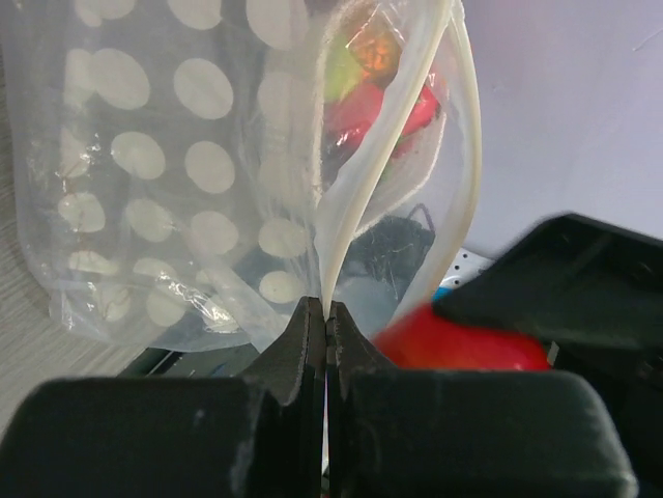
If you stretched a string from the dotted zip-top bag at (x=145, y=176) straight to pixel (x=199, y=39), how long would it be in cm? -> 10 centimetres
Not the pixel distance, the real one: how far is pixel (x=65, y=126) from pixel (x=568, y=184) in cm? -> 70 centimetres
Tell me the distance from the viewpoint to the dotted zip-top bag at (x=145, y=176). Give it in cm. -> 29 centimetres
Q: distance between pixel (x=610, y=368) and pixel (x=247, y=68) in cm? -> 28 centimetres
